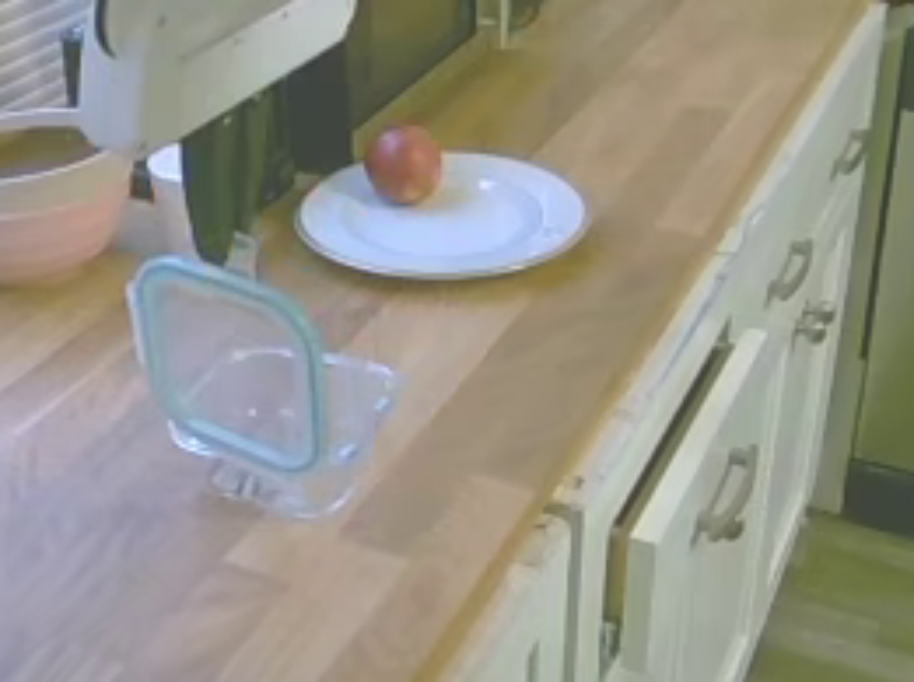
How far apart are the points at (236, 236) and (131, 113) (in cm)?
14.9
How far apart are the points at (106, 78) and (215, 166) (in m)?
0.110
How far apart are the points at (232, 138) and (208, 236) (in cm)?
6.2
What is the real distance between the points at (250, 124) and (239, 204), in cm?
4.5
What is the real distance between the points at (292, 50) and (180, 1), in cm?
11.5
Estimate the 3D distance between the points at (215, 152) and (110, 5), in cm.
12.7
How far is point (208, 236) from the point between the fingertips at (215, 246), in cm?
1.4
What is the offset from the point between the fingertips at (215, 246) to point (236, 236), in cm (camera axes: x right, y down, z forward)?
1.1, -0.6, -0.9
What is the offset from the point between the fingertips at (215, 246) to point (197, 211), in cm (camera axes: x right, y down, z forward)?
-0.9, -1.8, -1.9
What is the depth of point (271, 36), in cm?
68.3
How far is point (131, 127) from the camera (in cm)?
60.7
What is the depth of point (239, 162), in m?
0.713
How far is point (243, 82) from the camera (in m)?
0.674
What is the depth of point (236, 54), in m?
0.660
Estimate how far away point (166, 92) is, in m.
0.618
